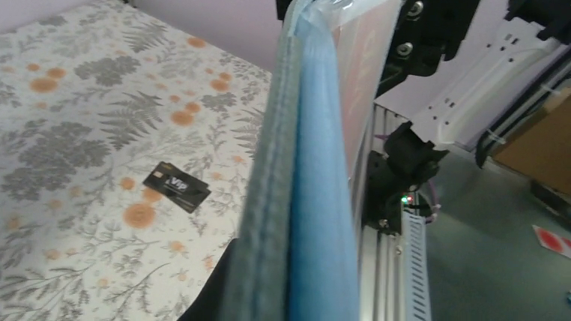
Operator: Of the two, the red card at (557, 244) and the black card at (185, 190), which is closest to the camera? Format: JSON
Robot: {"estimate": "black card"}
